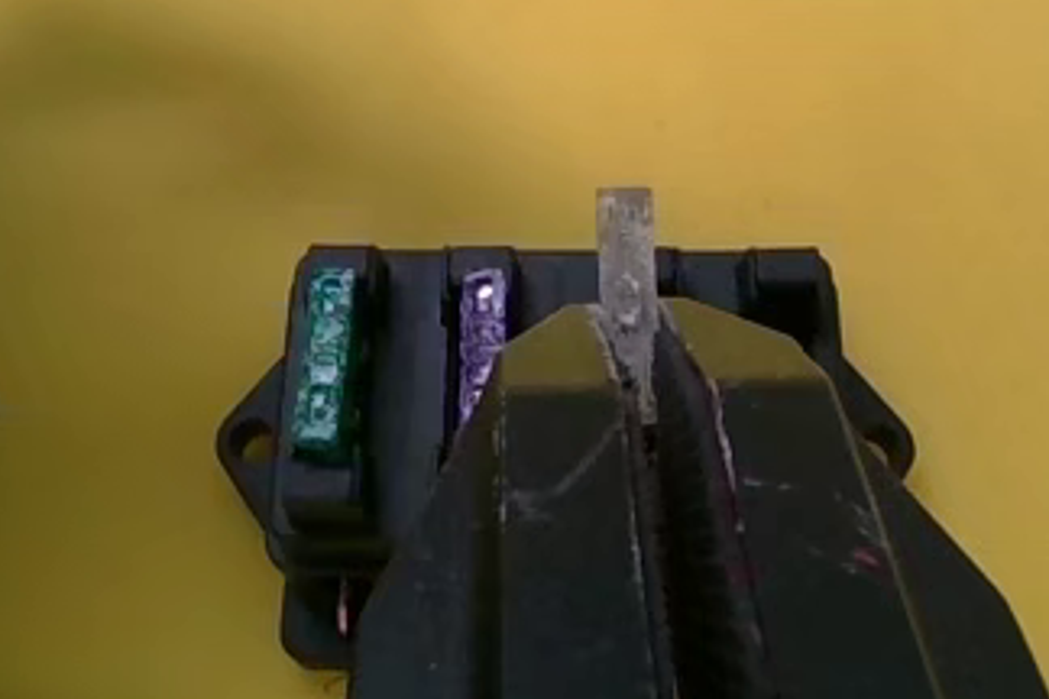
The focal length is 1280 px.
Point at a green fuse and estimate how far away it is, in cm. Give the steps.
Pixel: (318, 435)
Edge pixels: (319, 464), (335, 270)
Size in pixels = sqrt((335 - 319)**2 + (464 - 270)**2) = 195 px
Real size ~ 2.1 cm
Distance from the camera = focal length * real size / size in pixels = 1280 * 2.1 / 195 = 13.8 cm
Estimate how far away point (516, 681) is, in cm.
6.1
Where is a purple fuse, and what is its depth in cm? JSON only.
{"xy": [487, 289], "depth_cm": 14.1}
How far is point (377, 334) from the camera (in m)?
0.14
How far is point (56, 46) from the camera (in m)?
0.19
